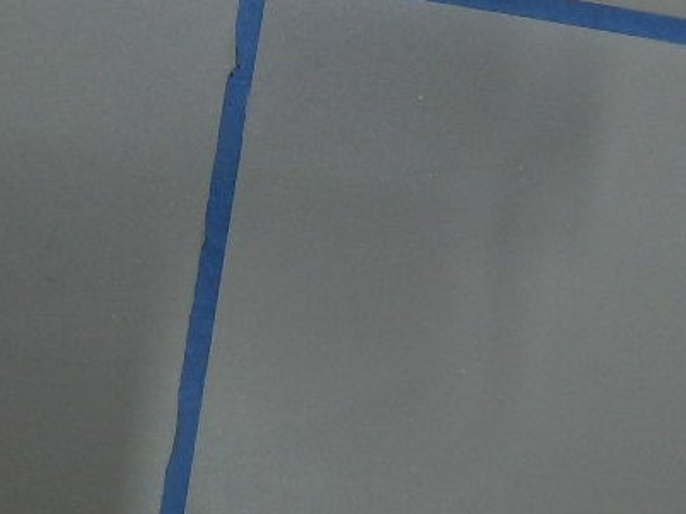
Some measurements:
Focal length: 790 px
How far is it from pixel (x=592, y=115) over to pixel (x=422, y=169) in cm?
7.2
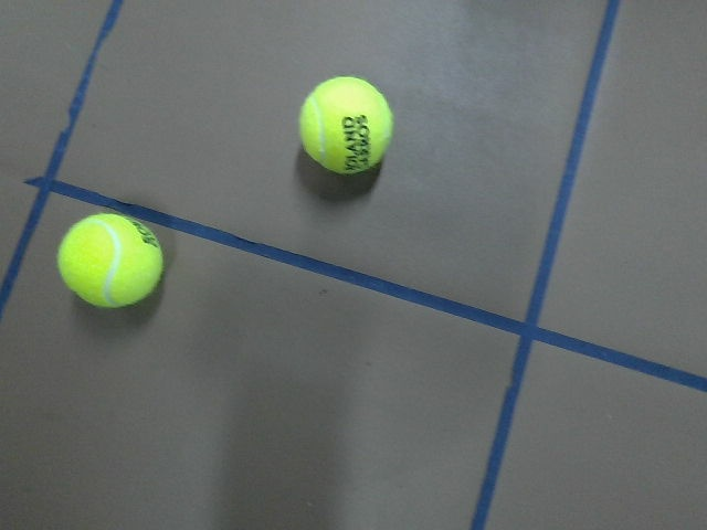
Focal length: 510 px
How far is it from pixel (x=222, y=125) over to pixel (x=491, y=219) in cm?
23.0
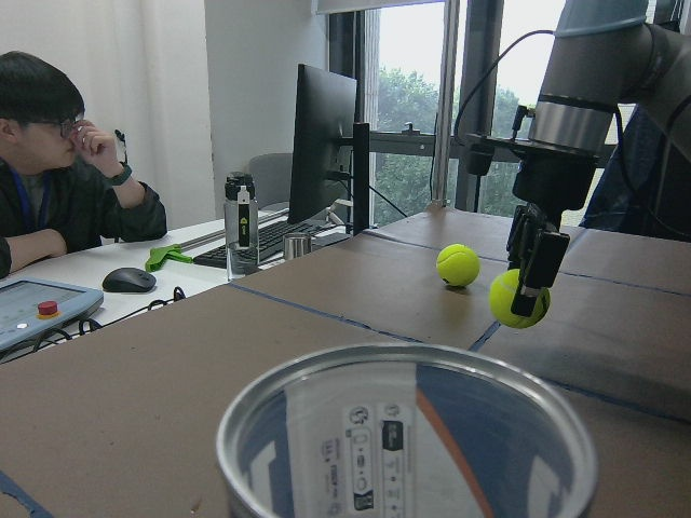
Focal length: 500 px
How far is it from pixel (x=149, y=237) over to pixel (x=37, y=412) in cm?
96.6
